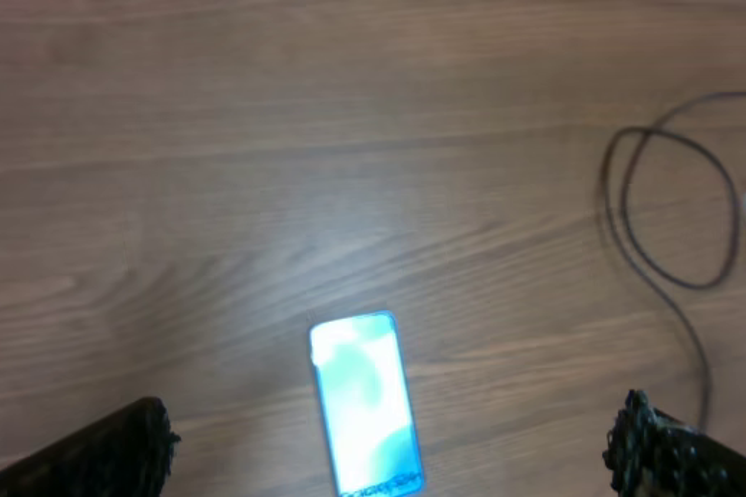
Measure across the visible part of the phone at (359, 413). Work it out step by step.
Physical size ≈ 7.6 cm
Endpoints: (324, 420), (410, 404)
Size in the image = √((410 − 324)² + (420 − 404)²) = 87 px
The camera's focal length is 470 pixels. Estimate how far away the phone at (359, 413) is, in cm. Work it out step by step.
Depth = focal length × physical size / size in the image = 470 × 7.6 / 87 = 41.1 cm
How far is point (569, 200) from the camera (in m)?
0.505
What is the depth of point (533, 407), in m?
0.456
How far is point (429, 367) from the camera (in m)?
0.431
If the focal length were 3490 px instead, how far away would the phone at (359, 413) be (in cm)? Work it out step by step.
Depth = focal length × physical size / size in the image = 3490 × 7.6 / 87 = 304.9 cm
